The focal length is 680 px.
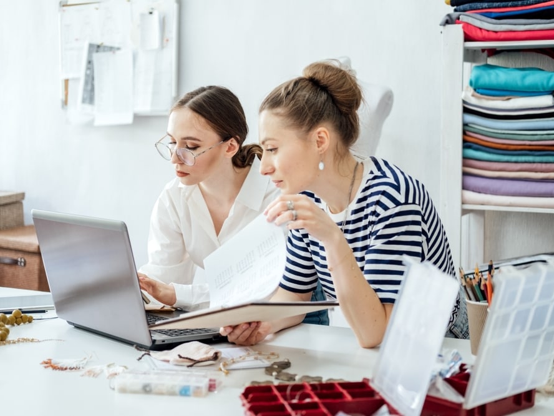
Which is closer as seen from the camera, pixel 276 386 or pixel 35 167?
pixel 276 386

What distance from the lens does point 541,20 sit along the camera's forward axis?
5.91ft

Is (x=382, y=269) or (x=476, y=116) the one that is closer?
(x=382, y=269)

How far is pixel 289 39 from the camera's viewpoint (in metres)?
2.67

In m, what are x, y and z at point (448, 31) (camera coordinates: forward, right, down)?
(1.90, 0.47, -0.49)

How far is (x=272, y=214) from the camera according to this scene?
1.21 m

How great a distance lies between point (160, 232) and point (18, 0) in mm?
1947

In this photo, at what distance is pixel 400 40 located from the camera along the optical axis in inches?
96.4

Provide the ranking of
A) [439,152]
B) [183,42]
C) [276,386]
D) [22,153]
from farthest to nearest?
[22,153], [183,42], [439,152], [276,386]

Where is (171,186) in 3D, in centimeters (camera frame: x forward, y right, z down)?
(202, -31, -6)

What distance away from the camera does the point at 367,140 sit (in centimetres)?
214

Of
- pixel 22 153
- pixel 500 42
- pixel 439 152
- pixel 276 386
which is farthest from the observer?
pixel 22 153

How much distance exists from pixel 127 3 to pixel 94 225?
202 cm

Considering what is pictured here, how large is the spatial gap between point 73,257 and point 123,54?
6.18ft

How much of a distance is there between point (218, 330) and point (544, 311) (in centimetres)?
65

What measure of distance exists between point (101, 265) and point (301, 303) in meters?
0.38

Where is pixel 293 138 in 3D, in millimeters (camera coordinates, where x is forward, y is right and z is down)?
(1469, 36, -148)

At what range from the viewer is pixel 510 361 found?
892 mm

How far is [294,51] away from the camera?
2665 millimetres

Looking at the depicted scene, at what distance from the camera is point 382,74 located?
2.49 metres

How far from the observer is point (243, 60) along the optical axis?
2770 millimetres

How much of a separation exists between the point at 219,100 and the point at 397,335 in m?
1.20

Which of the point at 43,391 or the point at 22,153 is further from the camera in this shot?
the point at 22,153
